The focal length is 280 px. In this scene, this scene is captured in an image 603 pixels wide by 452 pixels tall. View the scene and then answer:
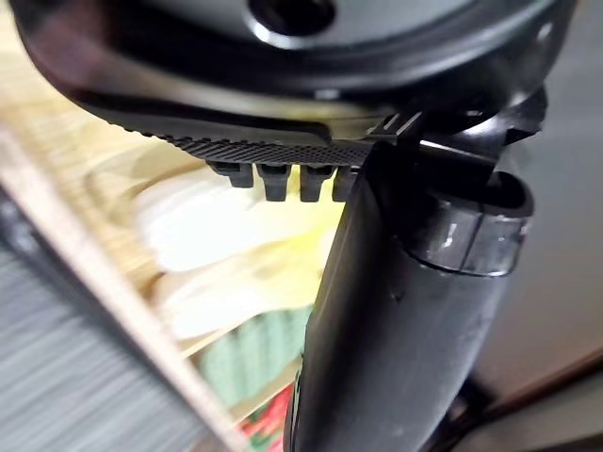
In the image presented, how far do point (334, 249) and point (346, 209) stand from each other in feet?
0.036

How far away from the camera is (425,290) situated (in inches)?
1.99

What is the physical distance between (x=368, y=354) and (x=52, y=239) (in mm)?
193

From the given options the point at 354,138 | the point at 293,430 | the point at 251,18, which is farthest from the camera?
the point at 293,430

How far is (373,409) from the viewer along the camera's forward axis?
0.063 m

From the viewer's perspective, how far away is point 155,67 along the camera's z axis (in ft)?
0.139

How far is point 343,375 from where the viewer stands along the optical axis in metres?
0.064

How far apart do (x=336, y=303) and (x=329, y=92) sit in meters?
0.043

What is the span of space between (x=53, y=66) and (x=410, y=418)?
95 mm

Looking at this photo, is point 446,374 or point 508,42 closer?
point 508,42

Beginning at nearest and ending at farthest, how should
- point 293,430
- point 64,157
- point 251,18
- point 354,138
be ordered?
point 251,18
point 354,138
point 293,430
point 64,157

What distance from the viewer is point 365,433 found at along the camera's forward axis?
66 millimetres

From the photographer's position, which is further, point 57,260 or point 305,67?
point 57,260

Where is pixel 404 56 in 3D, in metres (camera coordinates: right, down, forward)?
(0.013, -0.025, 0.039)

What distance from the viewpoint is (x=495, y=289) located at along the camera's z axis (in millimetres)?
50

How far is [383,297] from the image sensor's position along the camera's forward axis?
2.13 inches

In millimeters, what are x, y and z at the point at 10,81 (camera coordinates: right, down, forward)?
(-133, -70, 120)

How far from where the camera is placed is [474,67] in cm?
3.9

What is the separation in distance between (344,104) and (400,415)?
65 millimetres

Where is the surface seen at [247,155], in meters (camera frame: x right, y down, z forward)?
(-0.019, -0.024, 0.081)

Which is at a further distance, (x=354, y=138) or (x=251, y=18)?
(x=354, y=138)

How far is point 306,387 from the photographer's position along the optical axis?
78 mm
